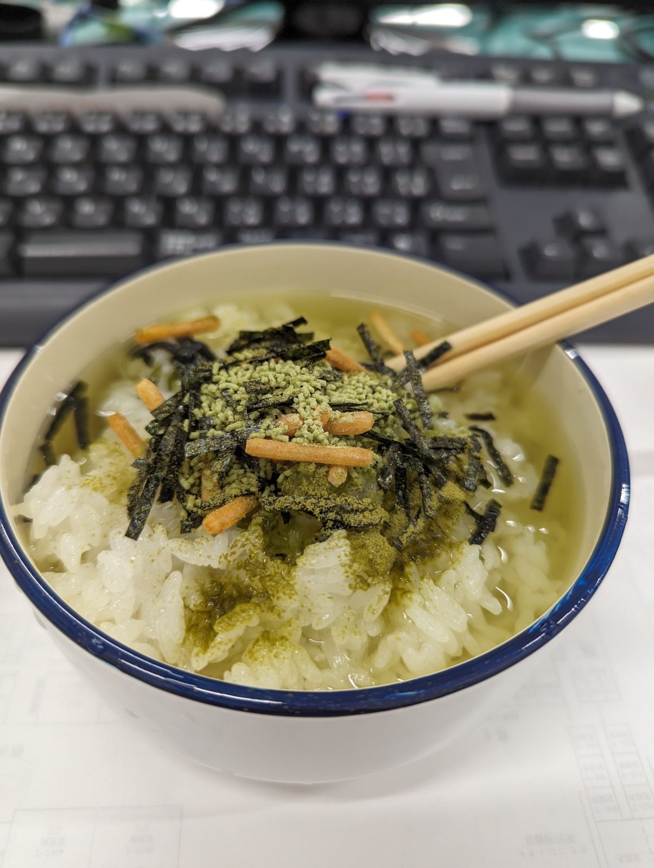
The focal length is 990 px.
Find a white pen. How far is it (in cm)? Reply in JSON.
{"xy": [471, 99], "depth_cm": 38.7}
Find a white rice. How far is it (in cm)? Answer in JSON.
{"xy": [302, 605], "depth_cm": 24.0}
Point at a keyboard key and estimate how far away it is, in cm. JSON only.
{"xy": [81, 254], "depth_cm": 34.1}
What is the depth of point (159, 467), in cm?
25.2
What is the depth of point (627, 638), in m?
0.273
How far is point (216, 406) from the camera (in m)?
0.256
